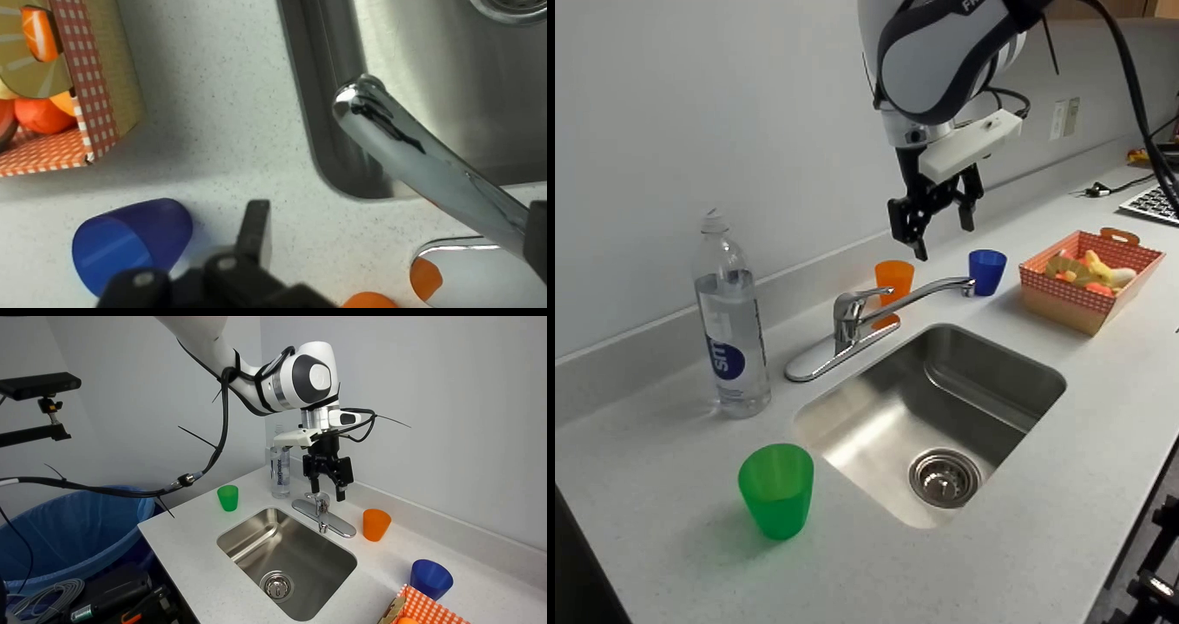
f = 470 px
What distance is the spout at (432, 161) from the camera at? roughly 0.211 meters
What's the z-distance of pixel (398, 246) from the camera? roughly 0.373 meters
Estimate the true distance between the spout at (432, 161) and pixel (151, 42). roughly 0.278 meters
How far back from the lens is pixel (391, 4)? roughly 0.332 meters
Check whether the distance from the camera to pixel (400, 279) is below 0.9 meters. yes
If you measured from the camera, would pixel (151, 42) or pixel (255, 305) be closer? pixel (255, 305)
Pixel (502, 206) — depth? roughly 0.226 meters
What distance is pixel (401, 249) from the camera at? roughly 0.373 meters
